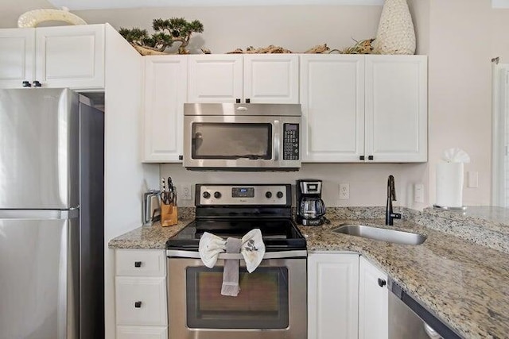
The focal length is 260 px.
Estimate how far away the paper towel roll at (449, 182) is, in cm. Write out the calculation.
Endpoints: (450, 162), (448, 208)
Real size ≈ 28.7 cm
Size in the image = sqrt((450 - 448)^2 + (208 - 162)^2) = 46 px
Depth = focal length * real size / size in the image = 260 * 28.7 / 46 = 162.2 cm
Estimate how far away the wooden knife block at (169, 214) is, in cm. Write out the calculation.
Endpoints: (169, 204), (169, 226)
Real size ≈ 16.4 cm
Size in the image = 226 - 204 = 22 px
Depth = focal length * real size / size in the image = 260 * 16.4 / 22 = 193.8 cm
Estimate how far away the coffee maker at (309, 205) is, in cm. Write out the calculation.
Endpoints: (311, 179), (311, 225)
Real size ≈ 34.4 cm
Size in the image = 225 - 179 = 46 px
Depth = focal length * real size / size in the image = 260 * 34.4 / 46 = 194.4 cm
